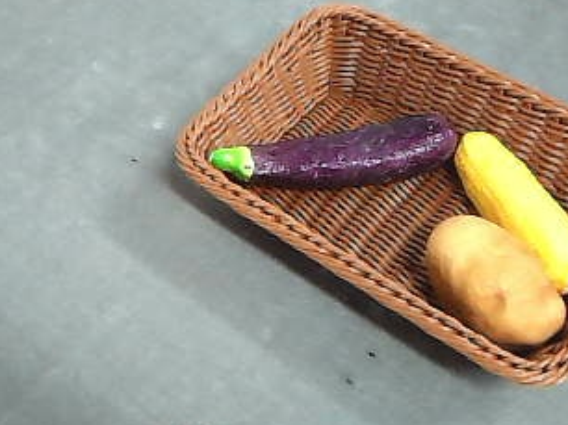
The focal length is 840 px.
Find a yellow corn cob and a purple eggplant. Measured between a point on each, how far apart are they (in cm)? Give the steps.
Yellow corn cob: pixel (507, 193), depth ~ 54.9 cm
Purple eggplant: pixel (407, 147), depth ~ 58.4 cm
Difference across the image ~ 6.6 cm
Depth difference = 58.4 - 54.9 = 3.5 cm
Distance = sqrt(difference across the image**2 + depth difference**2) = sqrt(6.6**2 + 3.5**2) = 7.5 cm
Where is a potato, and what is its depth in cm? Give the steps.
Position in the image: (490, 279)
Edges: (427, 242), (563, 323)
Size in the image = sqrt((563 - 427)**2 + (323 - 242)**2) = 158 px
Physical size ~ 9.2 cm
Distance = focal length * physical size / size in the image = 840 * 9.2 / 158 = 48.9 cm
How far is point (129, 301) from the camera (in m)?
0.590
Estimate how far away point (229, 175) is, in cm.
61.0
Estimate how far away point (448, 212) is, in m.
0.594
